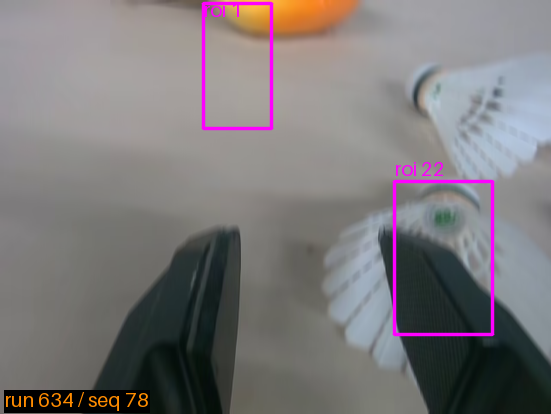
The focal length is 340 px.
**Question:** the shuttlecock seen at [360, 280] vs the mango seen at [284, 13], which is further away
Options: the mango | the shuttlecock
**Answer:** the mango

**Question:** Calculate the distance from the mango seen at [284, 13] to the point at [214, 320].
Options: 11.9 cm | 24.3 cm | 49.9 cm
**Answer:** 24.3 cm

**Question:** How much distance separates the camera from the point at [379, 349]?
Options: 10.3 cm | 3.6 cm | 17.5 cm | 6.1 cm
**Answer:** 10.3 cm

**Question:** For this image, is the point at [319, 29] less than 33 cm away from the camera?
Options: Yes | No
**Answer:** Yes

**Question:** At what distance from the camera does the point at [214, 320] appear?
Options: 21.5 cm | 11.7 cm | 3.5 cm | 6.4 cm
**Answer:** 6.4 cm

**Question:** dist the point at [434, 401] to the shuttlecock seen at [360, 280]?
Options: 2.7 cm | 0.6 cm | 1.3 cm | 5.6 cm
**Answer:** 5.6 cm

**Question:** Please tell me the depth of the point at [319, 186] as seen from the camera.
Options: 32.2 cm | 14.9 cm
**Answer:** 14.9 cm

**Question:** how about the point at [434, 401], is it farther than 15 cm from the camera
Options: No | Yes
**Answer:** No

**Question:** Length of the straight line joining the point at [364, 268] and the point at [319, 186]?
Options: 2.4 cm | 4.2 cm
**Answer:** 4.2 cm

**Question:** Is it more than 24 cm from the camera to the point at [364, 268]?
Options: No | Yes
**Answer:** No

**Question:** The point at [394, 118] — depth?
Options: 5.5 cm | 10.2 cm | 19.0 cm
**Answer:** 19.0 cm

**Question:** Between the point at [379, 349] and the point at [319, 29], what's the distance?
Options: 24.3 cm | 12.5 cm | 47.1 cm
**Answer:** 24.3 cm

